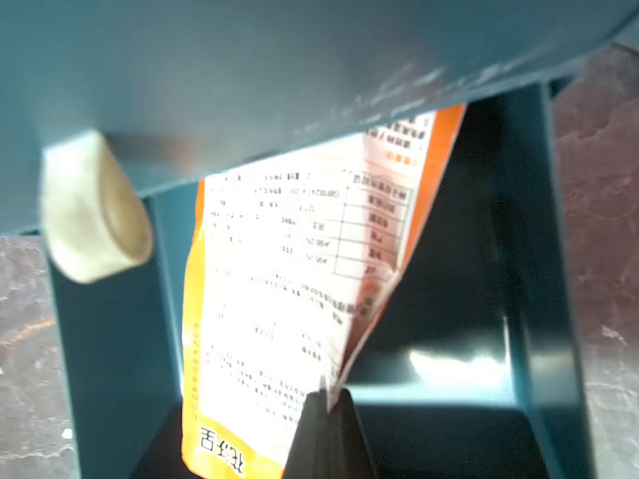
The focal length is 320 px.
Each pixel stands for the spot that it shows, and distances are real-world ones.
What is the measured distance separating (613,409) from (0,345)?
390mm

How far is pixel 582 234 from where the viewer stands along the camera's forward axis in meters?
0.127

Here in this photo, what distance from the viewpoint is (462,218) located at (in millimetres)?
139

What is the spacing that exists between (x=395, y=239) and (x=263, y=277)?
0.156 feet

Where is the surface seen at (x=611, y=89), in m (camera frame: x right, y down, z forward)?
(0.115, -0.055, 0.121)

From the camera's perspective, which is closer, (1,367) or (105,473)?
(105,473)

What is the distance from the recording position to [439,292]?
144 mm

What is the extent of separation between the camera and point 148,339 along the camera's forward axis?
0.180 m

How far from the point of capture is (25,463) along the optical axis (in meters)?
0.253

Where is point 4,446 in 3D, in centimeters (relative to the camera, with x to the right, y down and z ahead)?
(-24.9, 15.2, 26.1)

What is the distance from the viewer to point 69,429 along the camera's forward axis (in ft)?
0.771

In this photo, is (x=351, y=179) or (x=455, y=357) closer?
(x=351, y=179)

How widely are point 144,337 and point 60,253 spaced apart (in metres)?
0.140

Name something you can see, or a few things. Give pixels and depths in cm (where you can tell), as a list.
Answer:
- orange-edged bag (284, 284): 10.3 cm
- open drawer (530, 245)

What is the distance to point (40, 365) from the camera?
241 mm

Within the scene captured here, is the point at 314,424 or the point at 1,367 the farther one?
the point at 1,367

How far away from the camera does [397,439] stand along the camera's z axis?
15.4cm

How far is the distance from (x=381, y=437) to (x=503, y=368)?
65mm
